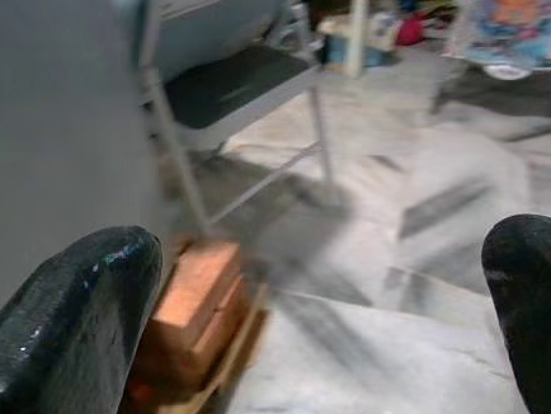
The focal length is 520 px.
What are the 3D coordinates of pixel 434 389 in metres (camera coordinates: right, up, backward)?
(0.283, -0.324, -0.916)

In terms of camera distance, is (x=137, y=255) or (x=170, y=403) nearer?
(x=137, y=255)

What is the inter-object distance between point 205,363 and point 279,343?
0.180 m

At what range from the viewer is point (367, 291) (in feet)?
3.596

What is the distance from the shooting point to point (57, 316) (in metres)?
0.066

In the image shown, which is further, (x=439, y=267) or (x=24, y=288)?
(x=439, y=267)

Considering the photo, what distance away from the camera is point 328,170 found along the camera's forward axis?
4.162 ft

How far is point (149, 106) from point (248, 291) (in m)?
0.449

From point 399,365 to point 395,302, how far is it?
14.9 cm

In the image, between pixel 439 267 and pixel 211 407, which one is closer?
pixel 211 407

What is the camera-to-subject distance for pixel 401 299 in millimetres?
1077

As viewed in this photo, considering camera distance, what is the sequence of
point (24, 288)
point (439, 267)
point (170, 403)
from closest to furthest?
point (24, 288) < point (170, 403) < point (439, 267)

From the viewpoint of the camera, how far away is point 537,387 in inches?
3.34

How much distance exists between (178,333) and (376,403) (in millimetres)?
369

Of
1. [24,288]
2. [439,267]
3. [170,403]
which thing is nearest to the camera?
[24,288]

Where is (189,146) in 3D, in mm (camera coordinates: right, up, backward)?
(-147, 102, -896)

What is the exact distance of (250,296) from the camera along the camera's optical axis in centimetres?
109.7

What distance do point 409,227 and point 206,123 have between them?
0.597 m

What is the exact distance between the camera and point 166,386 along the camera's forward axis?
0.916 meters

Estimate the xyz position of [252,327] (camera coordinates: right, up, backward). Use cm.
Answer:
(-4.7, -23.9, -103.1)

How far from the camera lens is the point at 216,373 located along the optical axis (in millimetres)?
909

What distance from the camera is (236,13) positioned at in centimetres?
96.1

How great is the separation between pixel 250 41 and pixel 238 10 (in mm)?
158
